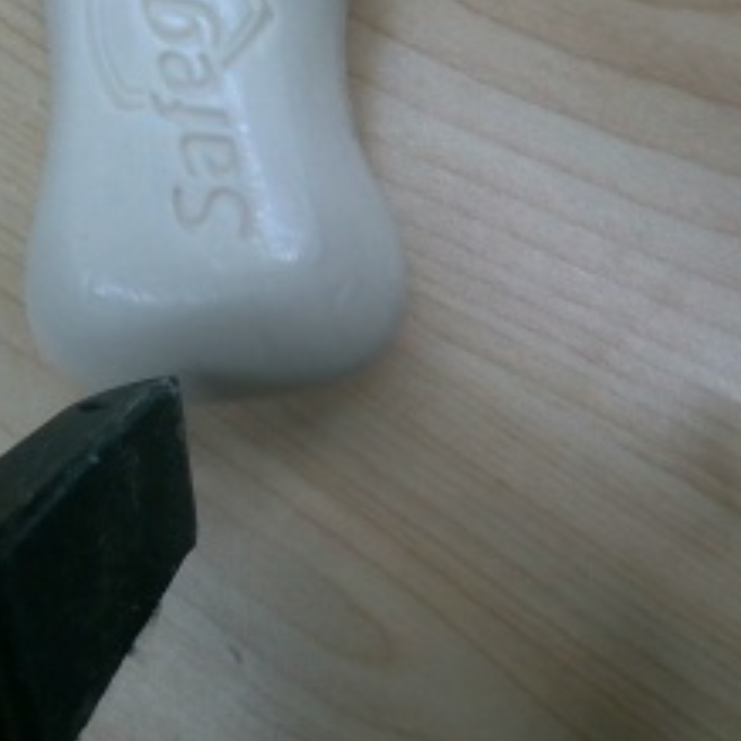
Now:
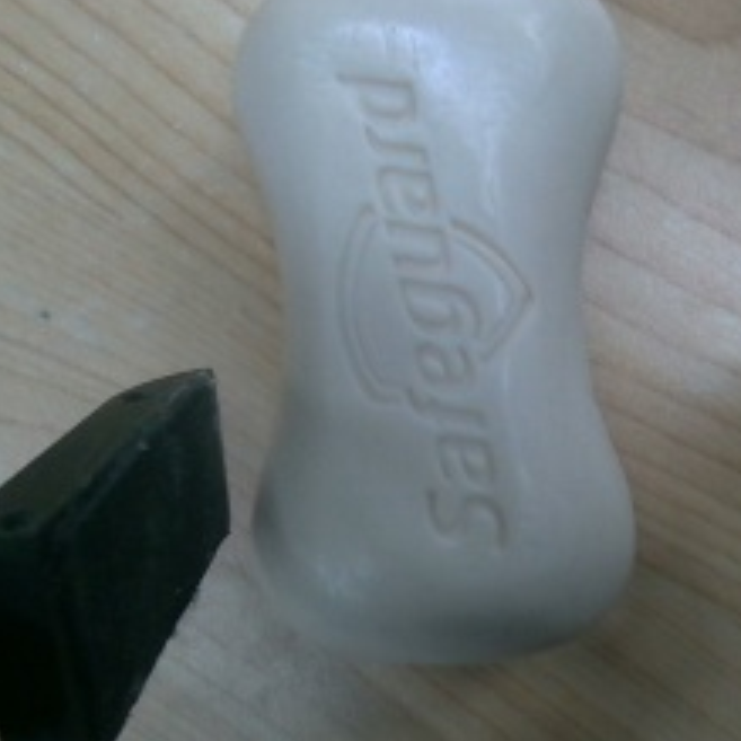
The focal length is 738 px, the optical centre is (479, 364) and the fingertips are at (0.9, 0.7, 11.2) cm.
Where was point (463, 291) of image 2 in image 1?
[202, 3]
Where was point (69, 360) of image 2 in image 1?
out of view
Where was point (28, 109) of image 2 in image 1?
out of view
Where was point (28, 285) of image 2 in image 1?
out of view
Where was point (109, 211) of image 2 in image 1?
out of view
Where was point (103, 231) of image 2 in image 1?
out of view
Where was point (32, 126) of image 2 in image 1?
out of view
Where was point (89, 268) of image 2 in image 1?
out of view
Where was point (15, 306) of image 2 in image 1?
out of view
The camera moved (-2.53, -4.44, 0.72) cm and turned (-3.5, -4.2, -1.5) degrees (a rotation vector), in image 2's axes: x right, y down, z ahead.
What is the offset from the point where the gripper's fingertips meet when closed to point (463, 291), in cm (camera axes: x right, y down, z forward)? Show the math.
In image 1: (202, 3)
Lens distortion: small
Corrected for the turn = (202, 3) rotated by (3.5, 4.2, 1.5) degrees = (264, -52)
Shift in y = -52 - 291 = -343 px
Pixels from centre = -52 - 364 = -416 px
Depth = (focal length · move down - pixels from centre · move ahead) / shift = (738 · (-4.44) - (-416) · 0.72) / (-343) = (-3276.72 - (-299.52)) / (-343) = -2977.2 / (-343) = 8.7 cm
Right of the camera = (x - centre x) · depth / focal length = (463 - 479) · 8.7 / 738 = -0.2 cm
Down from the camera = (y - centre y) · depth / focal length = (291 - 364) · 8.7 / 738 = -0.9 cm
Offset = (right, down, depth) - fingertips = (-0.2, -0.9, 8.7) - (0.9, 0.7, 11.2) = (-1.1, -1.6, -2.5) cm
Would the fingertips close on that exact spot? no
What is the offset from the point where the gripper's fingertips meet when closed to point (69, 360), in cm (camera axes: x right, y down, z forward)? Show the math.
In image 1: out of view, so can't triangulate
Estimated depth ≈ 11.9 cm
Right of the camera = (x - centre x) · depth / focal length = (69 - 479) · 11.9 / 738 = -6.6 cm
Down from the camera = (y - centre y) · depth / focal length = (360 - 364) · 11.9 / 738 = -0.1 cm
Offset = (right, down, depth) - fingertips = (-6.6, -0.1, 11.9) - (0.9, 0.7, 11.2) = (-7.5, -0.8, 0.7) cm
Would the fingertips close on that exact spot? no
